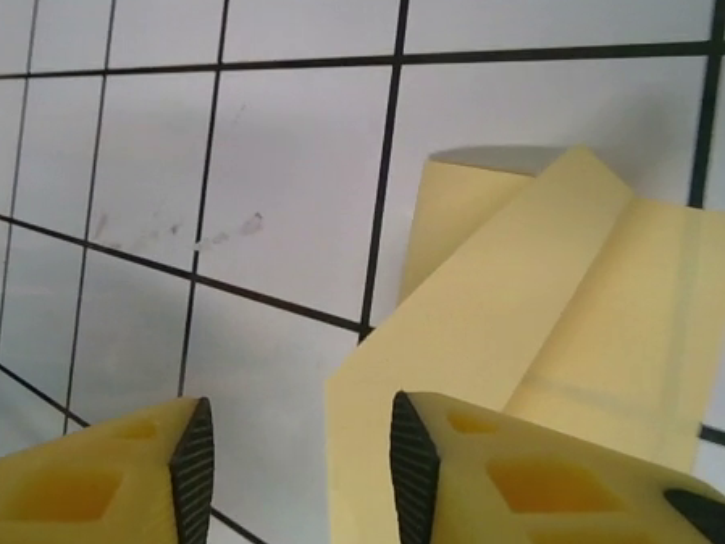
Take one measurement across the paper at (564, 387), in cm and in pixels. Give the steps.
Actual size ≈ 8.7 cm
Edge pixels: (371, 335), (697, 423)
Apparent size = sqrt((697 - 371)^2 + (423 - 335)^2) = 338 px
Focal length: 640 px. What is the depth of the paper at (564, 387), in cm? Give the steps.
Distance = focal length * actual size / apparent size = 640 * 8.7 / 338 = 16.5 cm
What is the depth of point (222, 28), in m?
0.303
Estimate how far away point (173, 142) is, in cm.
32.2
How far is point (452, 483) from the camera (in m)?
0.064
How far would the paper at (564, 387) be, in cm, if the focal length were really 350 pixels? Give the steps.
Distance = focal length * actual size / apparent size = 350 * 8.7 / 338 = 9.0 cm
